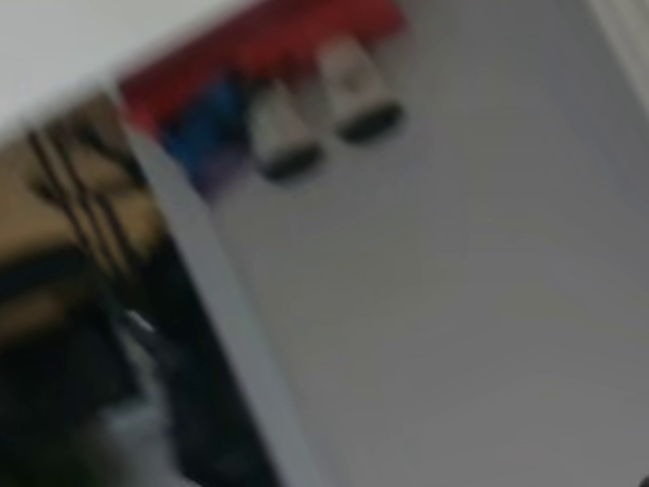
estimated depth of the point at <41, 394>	10.4 ft
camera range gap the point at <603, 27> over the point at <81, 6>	2.7 ft
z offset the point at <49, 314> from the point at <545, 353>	5.5 ft
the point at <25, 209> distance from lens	9.6 ft
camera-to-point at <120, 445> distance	12.7 ft
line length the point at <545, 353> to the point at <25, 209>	5.9 ft
